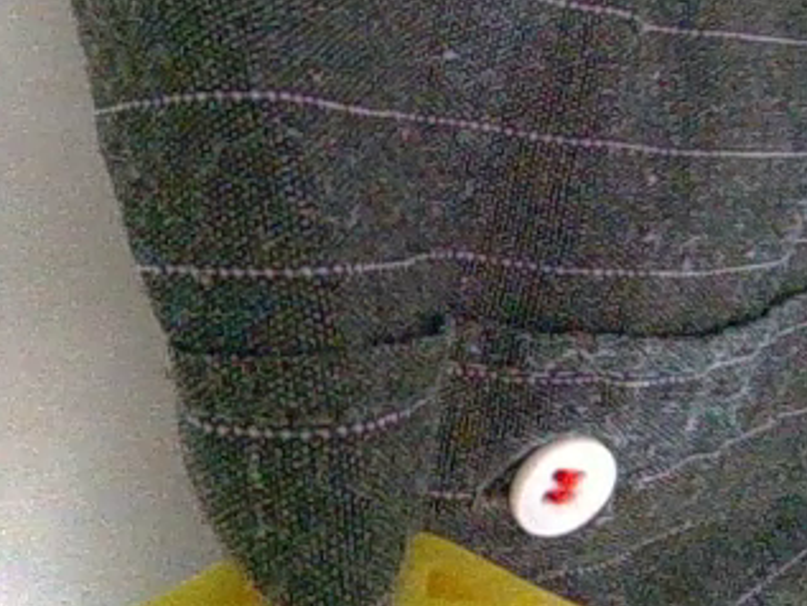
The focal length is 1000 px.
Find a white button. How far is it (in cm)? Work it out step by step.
Position in the image: (563, 490)
Edges: (521, 526), (602, 445)
Span in the image = √((602 − 521)² + (526 − 445)²) = 115 px
True span ≈ 1.3 cm
Distance = focal length × true span / span in the image = 1000 × 1.3 / 115 = 11.3 cm
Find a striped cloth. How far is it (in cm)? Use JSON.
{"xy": [614, 19], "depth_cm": 10.6}
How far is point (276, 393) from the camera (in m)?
0.074
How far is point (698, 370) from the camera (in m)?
0.120
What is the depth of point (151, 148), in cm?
7.7
